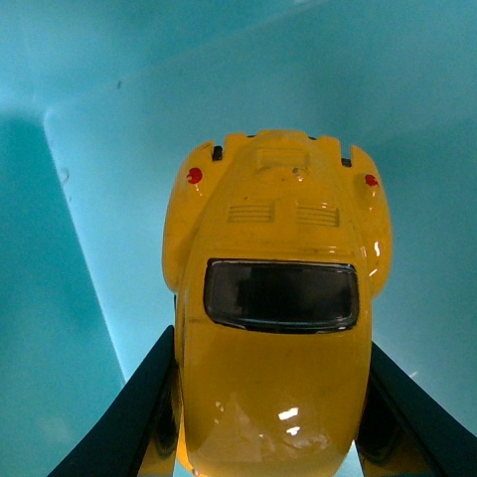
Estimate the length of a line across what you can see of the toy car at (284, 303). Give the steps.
Actual span ≈ 3.5 cm
Edge pixels: (176, 303), (370, 303)
Span in pixels = 370 − 176 = 194 px
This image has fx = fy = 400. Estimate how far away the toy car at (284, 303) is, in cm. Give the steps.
Distance from the camera = focal length × actual span / span in pixels = 400 × 3.5 / 194 = 7.2 cm
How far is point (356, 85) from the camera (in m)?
0.159
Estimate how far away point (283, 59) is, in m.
0.163
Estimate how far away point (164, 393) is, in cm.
7.0
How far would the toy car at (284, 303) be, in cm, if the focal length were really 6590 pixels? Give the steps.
Distance from the camera = focal length × actual span / span in pixels = 6590 × 3.5 / 194 = 118.9 cm
